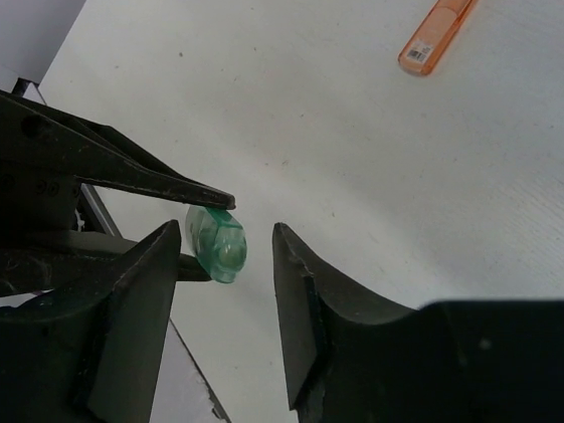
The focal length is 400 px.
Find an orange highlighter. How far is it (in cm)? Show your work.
Position in the image: (419, 56)
Edges: (432, 9), (458, 27)
Size in the image = sqrt((458 - 432)^2 + (27 - 9)^2) = 32 px
Physical size ≈ 2.4 cm
Depth = focal length * physical size / size in the image = 400 * 2.4 / 32 = 30.0 cm
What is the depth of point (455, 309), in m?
0.034
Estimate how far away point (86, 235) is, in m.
0.177
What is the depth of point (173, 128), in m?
0.451
